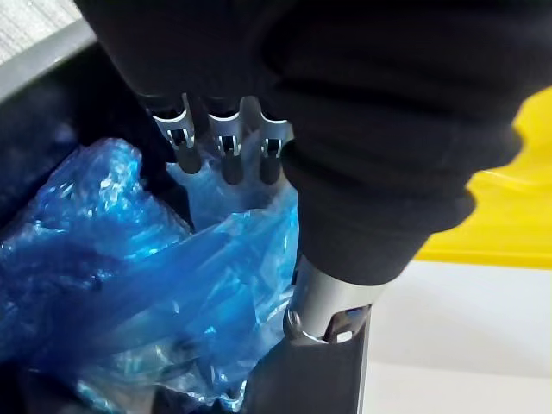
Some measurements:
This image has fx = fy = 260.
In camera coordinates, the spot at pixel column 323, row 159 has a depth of 0.069 m.
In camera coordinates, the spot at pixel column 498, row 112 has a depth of 0.057 m.
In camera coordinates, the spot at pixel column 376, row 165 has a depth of 0.065 m.
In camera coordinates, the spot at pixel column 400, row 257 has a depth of 0.085 m.
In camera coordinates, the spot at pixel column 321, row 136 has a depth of 0.065 m.
